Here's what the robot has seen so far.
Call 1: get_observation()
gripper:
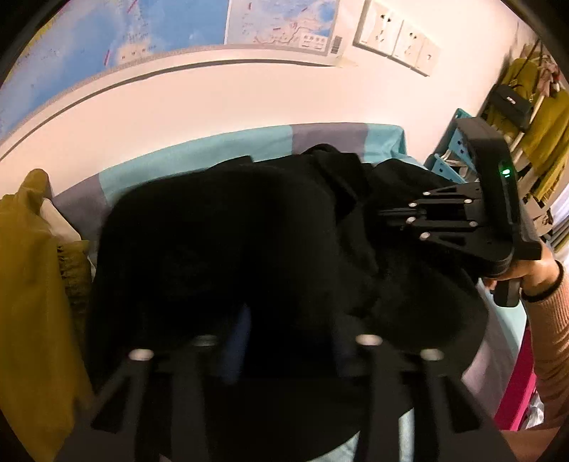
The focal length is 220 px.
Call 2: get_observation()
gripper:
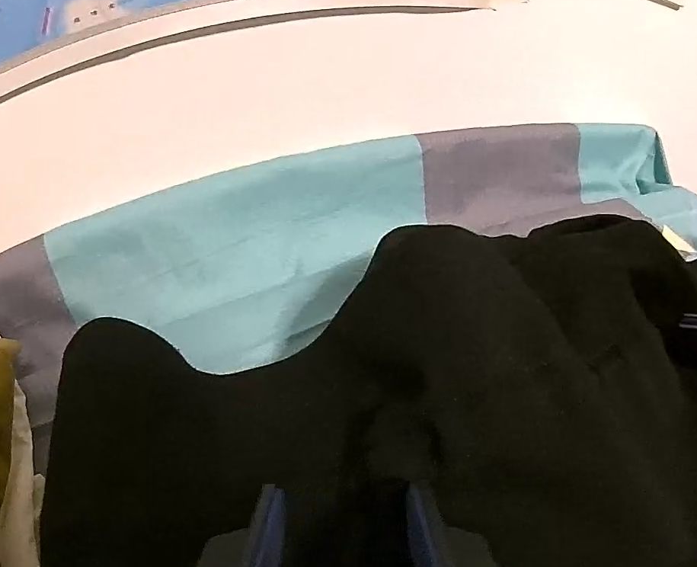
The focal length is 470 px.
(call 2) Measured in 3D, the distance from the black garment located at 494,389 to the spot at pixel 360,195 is 0.20 m.
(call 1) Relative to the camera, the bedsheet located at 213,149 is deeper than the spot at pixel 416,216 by 0.06 m.
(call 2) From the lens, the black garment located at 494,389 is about 0.14 m away.
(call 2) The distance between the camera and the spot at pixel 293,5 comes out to 0.25 m.
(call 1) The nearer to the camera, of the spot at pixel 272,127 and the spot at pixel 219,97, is the spot at pixel 219,97.
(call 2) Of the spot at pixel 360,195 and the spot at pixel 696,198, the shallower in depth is the spot at pixel 360,195.
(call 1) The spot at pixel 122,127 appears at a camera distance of 0.16 m.
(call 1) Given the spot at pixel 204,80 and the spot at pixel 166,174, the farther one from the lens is the spot at pixel 166,174.
